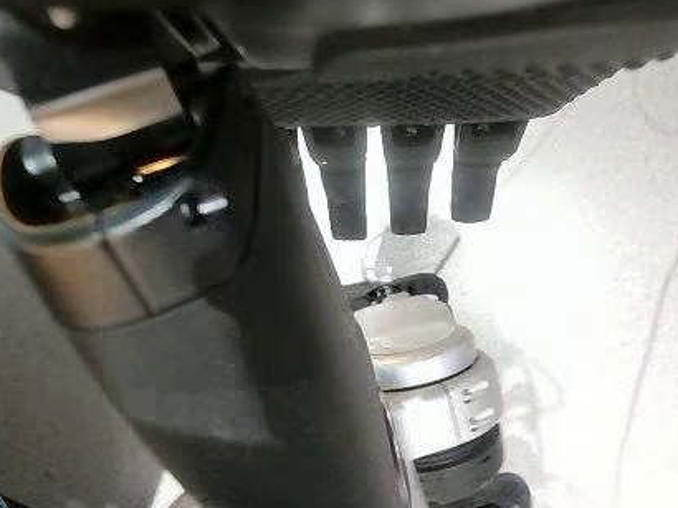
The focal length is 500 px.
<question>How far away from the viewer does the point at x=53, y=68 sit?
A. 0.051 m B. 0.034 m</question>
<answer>A</answer>
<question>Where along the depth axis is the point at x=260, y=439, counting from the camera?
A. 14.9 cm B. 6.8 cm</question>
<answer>B</answer>
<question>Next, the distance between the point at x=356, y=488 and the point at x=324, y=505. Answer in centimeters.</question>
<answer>0.6 cm</answer>
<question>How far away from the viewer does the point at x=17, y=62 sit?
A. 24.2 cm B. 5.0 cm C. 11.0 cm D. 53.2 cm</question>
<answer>B</answer>
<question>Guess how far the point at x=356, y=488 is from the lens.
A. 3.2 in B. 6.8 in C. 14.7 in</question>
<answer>A</answer>
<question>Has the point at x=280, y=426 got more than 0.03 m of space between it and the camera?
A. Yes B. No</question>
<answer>A</answer>
